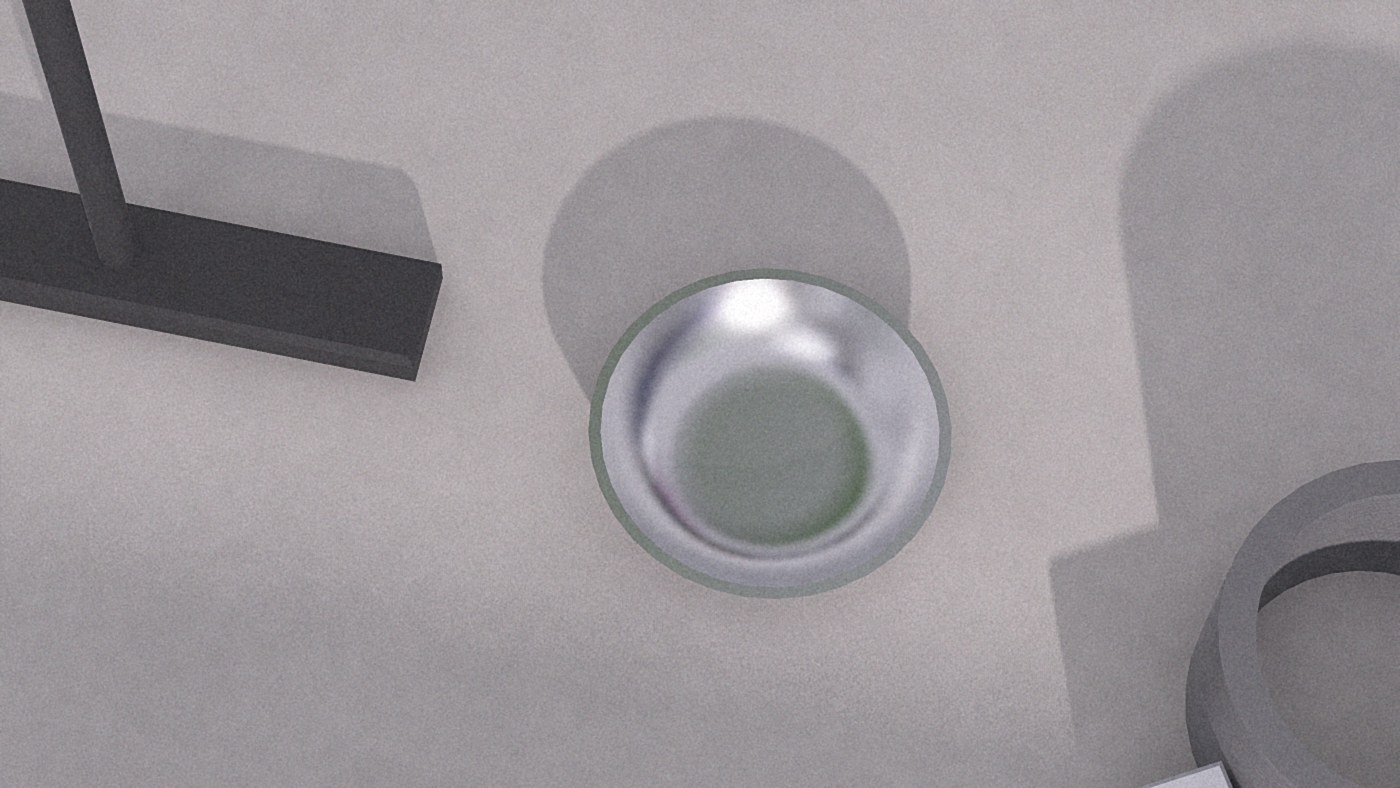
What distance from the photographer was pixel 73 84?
0.746 m

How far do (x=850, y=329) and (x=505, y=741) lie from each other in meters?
0.135

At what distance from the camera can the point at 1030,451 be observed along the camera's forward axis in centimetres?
82.6

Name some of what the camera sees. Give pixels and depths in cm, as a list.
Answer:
- bowl [770,433]: 82.2 cm

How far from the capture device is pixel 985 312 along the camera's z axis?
84.2 centimetres

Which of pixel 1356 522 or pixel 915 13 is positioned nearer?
pixel 1356 522

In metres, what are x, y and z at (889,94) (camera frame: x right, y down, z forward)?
(0.050, -0.079, 0.869)

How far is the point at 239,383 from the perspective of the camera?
828 millimetres

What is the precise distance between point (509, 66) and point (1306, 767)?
0.284 m

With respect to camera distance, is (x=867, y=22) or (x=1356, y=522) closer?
(x=1356, y=522)

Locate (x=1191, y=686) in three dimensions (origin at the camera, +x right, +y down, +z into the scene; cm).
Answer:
(11.8, 7.0, 79.0)

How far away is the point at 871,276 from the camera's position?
0.846 meters

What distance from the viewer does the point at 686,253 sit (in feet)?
2.780

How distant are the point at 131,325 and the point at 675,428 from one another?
0.141 meters

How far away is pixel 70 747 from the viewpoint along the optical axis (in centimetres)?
78.6

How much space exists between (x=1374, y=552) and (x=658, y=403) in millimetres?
180

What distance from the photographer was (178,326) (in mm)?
826
